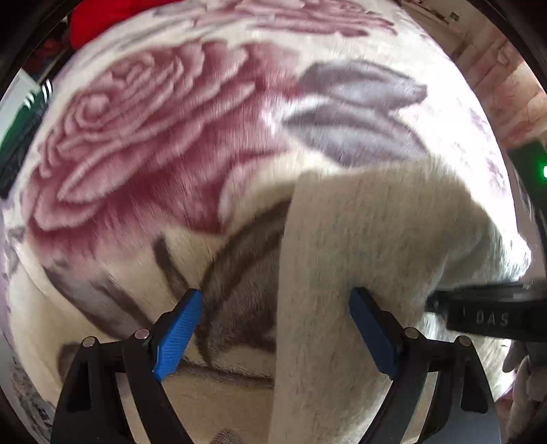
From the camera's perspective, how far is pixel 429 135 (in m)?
0.219

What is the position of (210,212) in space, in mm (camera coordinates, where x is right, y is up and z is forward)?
(-64, 20, 209)

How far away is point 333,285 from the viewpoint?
0.117m

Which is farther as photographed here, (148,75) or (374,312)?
(148,75)

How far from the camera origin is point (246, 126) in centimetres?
22.8

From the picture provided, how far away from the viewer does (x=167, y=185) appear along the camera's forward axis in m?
0.216

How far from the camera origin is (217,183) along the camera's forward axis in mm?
217

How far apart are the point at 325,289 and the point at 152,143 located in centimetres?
26.0

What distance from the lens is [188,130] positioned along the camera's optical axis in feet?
0.746

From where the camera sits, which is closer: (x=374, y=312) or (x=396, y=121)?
(x=374, y=312)

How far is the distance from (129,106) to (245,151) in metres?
0.216

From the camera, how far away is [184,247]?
0.655ft

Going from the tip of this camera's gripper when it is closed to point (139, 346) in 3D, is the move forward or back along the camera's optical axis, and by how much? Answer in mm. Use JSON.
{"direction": "back", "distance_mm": 72}

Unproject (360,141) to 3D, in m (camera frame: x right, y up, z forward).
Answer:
(0.105, 0.109, 0.217)

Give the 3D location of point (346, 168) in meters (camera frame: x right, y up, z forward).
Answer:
(0.080, 0.069, 0.210)

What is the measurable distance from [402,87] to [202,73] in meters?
0.325

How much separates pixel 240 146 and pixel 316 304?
0.188 meters

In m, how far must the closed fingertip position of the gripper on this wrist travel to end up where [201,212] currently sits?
0.121

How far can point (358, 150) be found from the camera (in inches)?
8.44

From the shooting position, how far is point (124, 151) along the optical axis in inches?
8.42

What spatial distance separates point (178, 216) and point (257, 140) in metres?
0.123

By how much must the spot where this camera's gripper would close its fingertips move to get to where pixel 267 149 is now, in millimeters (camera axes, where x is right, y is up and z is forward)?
(-5, 128, 92)

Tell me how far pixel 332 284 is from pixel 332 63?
0.339 m

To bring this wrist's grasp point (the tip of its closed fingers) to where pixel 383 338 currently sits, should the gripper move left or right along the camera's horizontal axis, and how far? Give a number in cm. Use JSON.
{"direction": "right", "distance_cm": 4.6}
